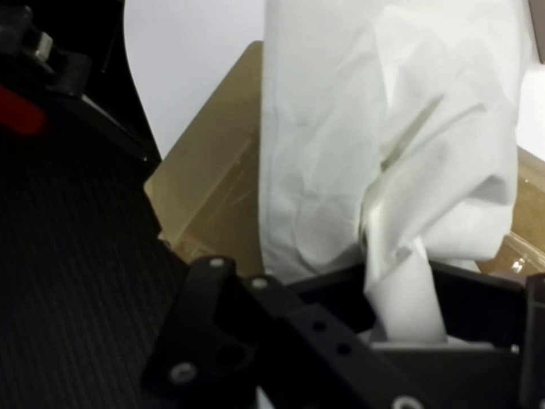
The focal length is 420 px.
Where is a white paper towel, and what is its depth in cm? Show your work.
Position in the image: (325, 153)
Opposite edges: (259, 165), (517, 172)
Size in the image = sqrt((517 - 259)^2 + (172 - 165)^2) = 258 px
Real size: about 8.2 cm
Depth = focal length * real size / size in the image = 420 * 8.2 / 258 = 13.3 cm
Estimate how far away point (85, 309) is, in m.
1.054
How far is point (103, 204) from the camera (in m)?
1.110
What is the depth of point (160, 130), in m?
0.263
